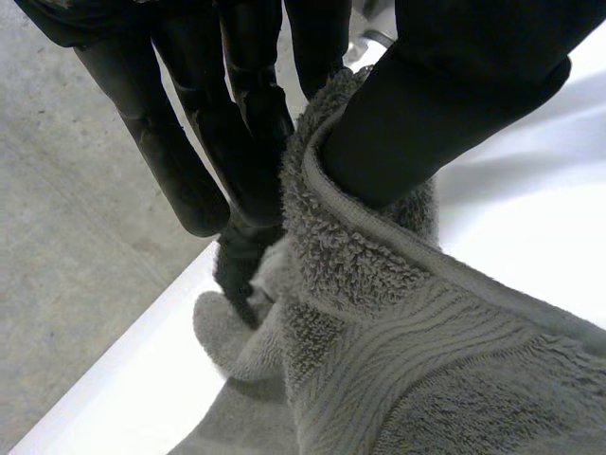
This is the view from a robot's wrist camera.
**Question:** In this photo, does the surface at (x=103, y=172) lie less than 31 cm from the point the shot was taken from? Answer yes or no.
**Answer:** no

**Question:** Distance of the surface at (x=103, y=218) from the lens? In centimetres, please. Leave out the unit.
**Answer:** 77.3

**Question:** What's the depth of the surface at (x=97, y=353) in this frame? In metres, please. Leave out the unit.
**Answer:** 0.752

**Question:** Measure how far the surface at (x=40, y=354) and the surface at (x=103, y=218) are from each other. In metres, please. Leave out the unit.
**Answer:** 0.284

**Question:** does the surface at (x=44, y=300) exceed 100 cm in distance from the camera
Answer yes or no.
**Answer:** no

